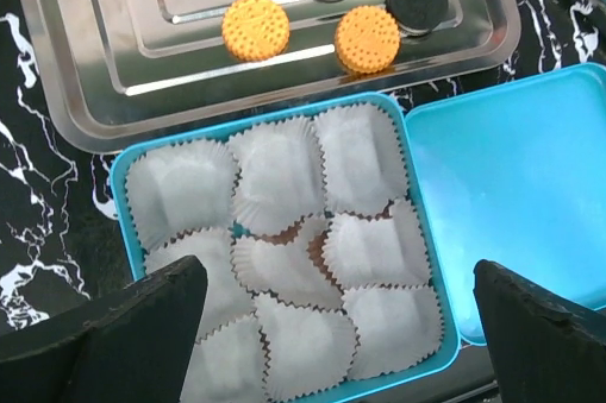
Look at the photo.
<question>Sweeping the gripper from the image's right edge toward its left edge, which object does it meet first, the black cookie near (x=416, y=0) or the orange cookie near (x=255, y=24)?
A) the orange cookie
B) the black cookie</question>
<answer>B</answer>
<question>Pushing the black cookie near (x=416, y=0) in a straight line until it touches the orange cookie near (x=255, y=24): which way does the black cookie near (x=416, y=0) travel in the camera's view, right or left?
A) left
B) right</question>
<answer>A</answer>
